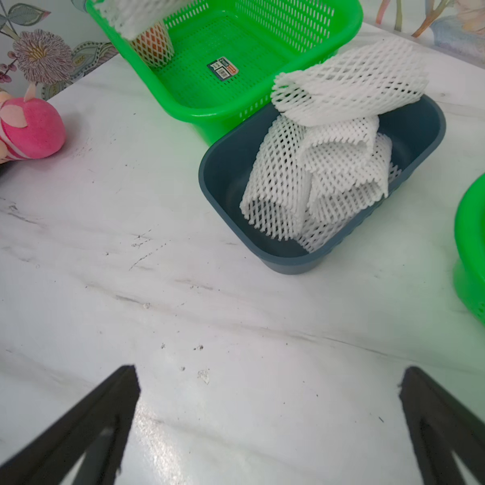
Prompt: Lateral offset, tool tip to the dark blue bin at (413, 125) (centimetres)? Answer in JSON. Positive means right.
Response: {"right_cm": 16.2}

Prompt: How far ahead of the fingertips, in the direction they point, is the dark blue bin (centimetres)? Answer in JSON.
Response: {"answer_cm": 26.6}

